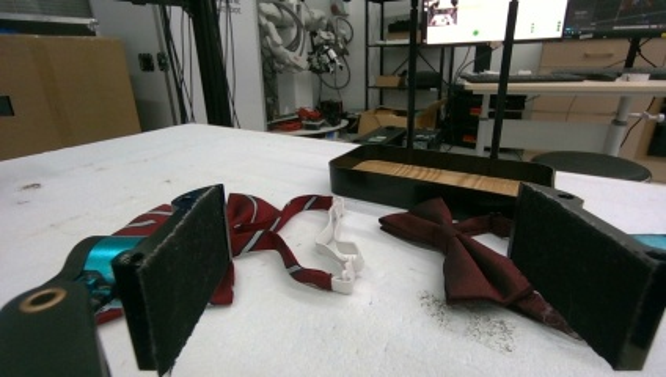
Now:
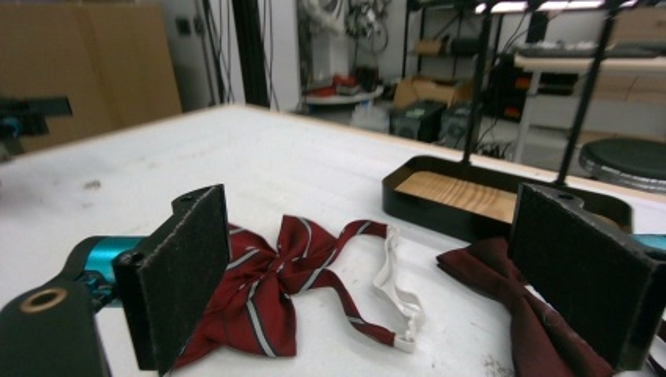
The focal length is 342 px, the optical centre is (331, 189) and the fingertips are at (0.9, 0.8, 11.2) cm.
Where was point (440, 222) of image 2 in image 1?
[387, 196]
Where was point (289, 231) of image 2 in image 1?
[235, 206]
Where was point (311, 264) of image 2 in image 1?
[253, 228]
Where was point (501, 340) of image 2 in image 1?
[437, 278]
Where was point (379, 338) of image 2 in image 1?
[317, 283]
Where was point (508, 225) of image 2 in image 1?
[447, 187]
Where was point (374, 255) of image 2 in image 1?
[320, 225]
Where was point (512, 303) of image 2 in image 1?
[446, 244]
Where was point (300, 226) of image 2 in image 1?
[246, 201]
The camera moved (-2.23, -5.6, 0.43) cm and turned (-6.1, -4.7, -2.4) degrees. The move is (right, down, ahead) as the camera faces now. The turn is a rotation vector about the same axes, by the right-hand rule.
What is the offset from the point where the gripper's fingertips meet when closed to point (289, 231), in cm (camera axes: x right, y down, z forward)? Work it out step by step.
In image 1: (235, 206)
Lens distortion: small
Corrected for the turn = (235, 206) rotated by (6.1, 4.7, 2.4) degrees = (265, 166)
Parallax in y = 166 - 231 = -65 px
Pixels from centre = 166 - 189 = -23 px
Depth = (focal length · move down - pixels from centre · move ahead) / parallax = (342 · (-5.6) - (-23) · 0.43) / (-65) = (-1915.2 - (-9.89)) / (-65) = -1905.31 / (-65) = 29.3 cm
Right of the camera = (x - centre x) · depth / focal length = (289 - 331) · 29.3 / 342 = -3.6 cm
Down from the camera = (y - centre y) · depth / focal length = (231 - 189) · 29.3 / 342 = 3.6 cm
Offset = (right, down, depth) - fingertips = (-3.6, 3.6, 29.3) - (0.9, 0.8, 11.2) = (-4.5, 2.8, 18.1) cm
Between the fingers? no
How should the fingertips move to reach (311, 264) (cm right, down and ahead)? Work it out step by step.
In image 1: (253, 228)
Lens distortion: small
Corrected for the turn = (253, 228) rotated by (6.1, 4.7, 2.4) degrees = (282, 188)
Parallax in y = 188 - 264 = -76 px
Pixels from centre = 188 - 189 = -1 px
Depth = (focal length · move down - pixels from centre · move ahead) / parallax = (342 · (-5.6) - (-1) · 0.43) / (-76) = (-1915.2 - (-0.43)) / (-76) = -1914.77 / (-76) = 25.2 cm
Right of the camera = (x - centre x) · depth / focal length = (311 - 331) · 25.2 / 342 = -1.5 cm
Down from the camera = (y - centre y) · depth / focal length = (264 - 189) · 25.2 / 342 = 5.5 cm
Offset = (right, down, depth) - fingertips = (-1.5, 5.5, 25.2) - (0.9, 0.8, 11.2) = (-2.4, 4.7, 14.0) cm
Between the fingers? no
